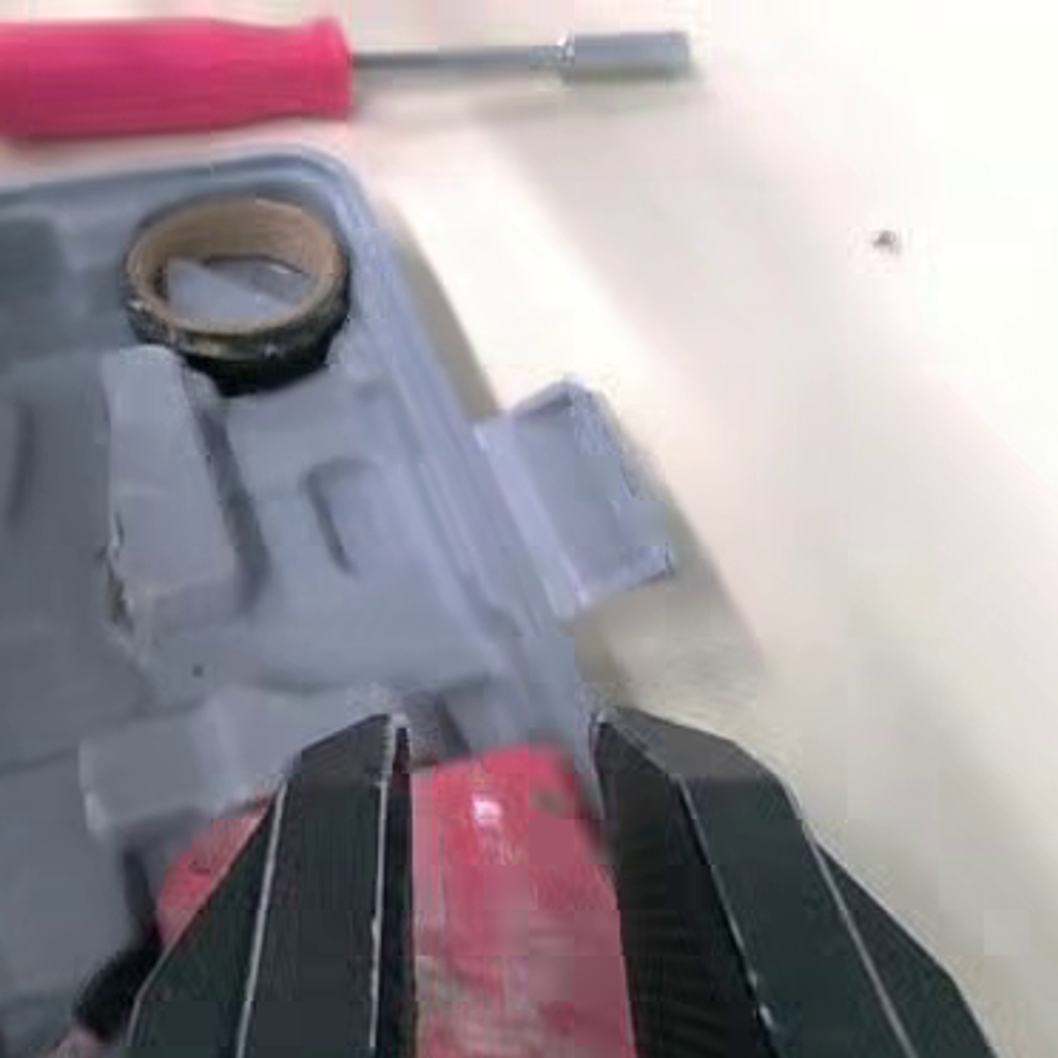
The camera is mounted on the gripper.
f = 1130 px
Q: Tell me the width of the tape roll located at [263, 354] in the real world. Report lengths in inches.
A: I'd estimate 1.6 inches.
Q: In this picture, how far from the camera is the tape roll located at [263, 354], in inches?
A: Approximately 7.8 inches.
